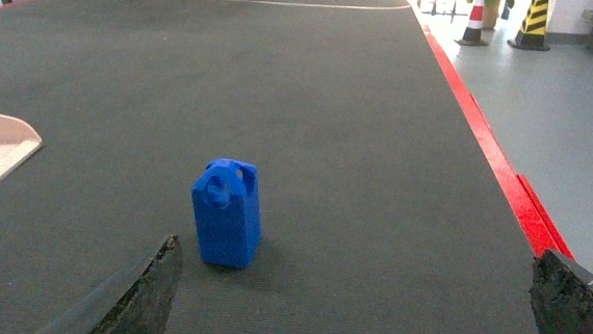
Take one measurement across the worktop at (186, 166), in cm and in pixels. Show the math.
True span: about 58.7 cm
Endpoints: (21, 166), (489, 166)
Apparent span = 489 - 21 = 468 px
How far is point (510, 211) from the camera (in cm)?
45.3
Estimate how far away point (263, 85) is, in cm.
76.9
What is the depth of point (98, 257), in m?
0.377
